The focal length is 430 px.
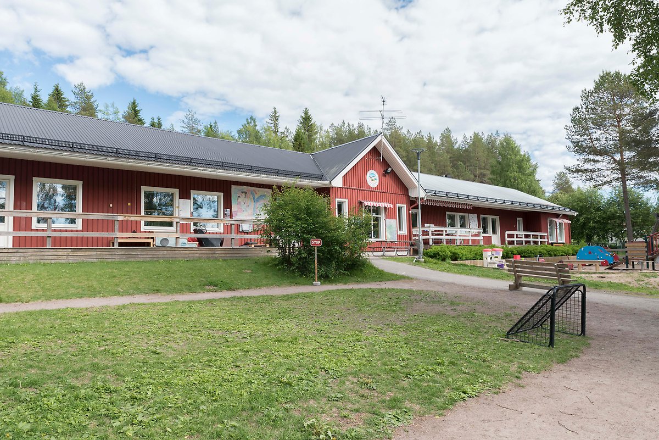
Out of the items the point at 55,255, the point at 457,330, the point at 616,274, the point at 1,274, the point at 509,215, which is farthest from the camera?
the point at 509,215

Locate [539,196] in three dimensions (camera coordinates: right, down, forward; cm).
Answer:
(2789, -313, 5666)

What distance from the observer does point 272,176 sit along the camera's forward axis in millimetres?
18953

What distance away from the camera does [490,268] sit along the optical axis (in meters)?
19.2

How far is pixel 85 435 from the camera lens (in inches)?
129

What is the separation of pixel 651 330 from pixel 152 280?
11.0 m

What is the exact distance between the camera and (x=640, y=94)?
1295 cm

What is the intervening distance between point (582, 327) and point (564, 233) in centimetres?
3439

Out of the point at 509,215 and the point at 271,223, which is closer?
the point at 271,223

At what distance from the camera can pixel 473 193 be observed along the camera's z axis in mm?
30594

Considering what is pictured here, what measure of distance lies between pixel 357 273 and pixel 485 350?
8.66m

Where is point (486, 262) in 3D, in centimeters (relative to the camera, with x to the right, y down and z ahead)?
(773, 211, 2105)

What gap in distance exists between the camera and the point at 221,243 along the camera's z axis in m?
16.9

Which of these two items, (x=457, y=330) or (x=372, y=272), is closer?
(x=457, y=330)

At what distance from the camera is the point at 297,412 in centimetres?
382

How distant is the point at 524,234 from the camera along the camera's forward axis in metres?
32.3

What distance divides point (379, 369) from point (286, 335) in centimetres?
193

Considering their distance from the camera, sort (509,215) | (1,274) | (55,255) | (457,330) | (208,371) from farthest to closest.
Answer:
(509,215) > (55,255) > (1,274) > (457,330) > (208,371)

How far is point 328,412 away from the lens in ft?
12.7

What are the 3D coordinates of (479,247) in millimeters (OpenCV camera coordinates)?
(7988, 1466, 22781)

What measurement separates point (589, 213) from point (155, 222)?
1628 inches

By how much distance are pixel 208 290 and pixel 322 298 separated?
309 cm

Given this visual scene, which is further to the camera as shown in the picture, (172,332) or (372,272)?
(372,272)
